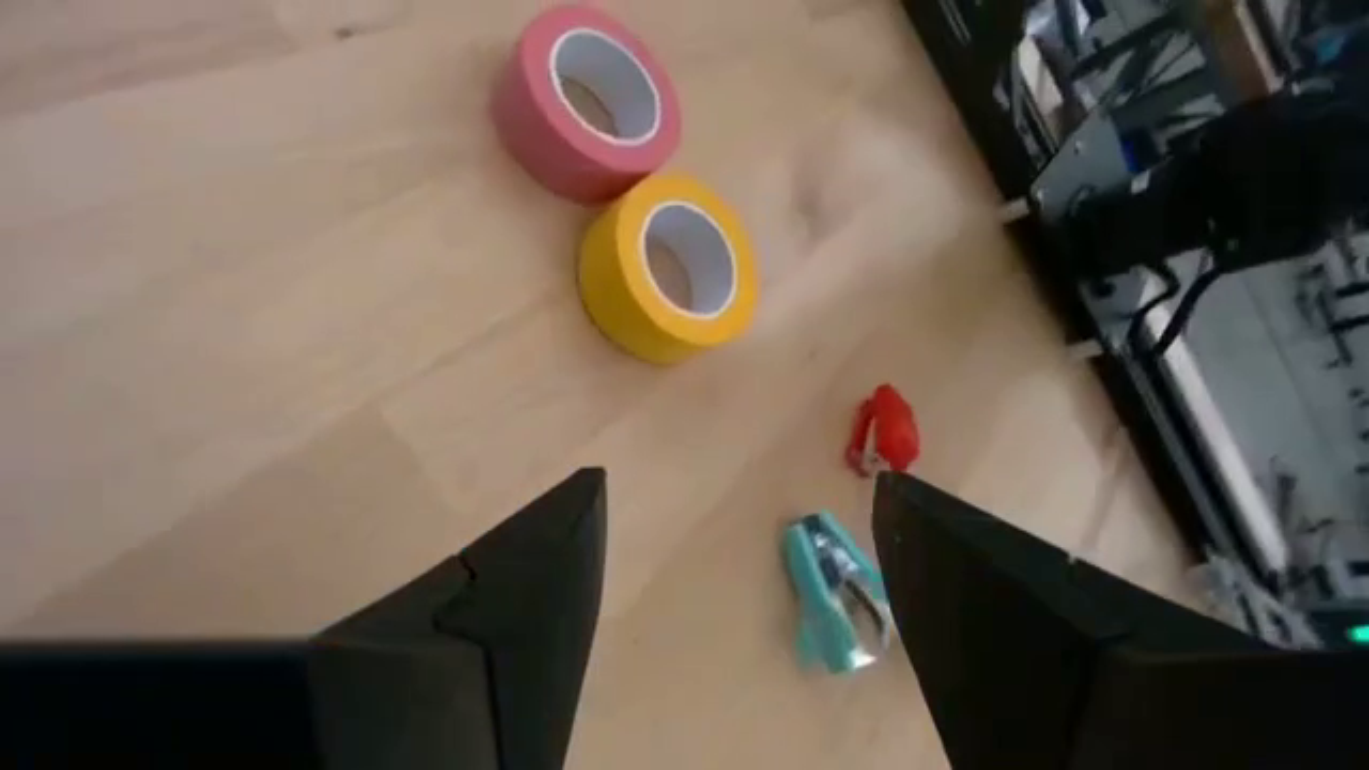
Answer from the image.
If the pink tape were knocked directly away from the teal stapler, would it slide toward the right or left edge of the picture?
left

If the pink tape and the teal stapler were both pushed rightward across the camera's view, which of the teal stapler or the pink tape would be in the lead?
the teal stapler

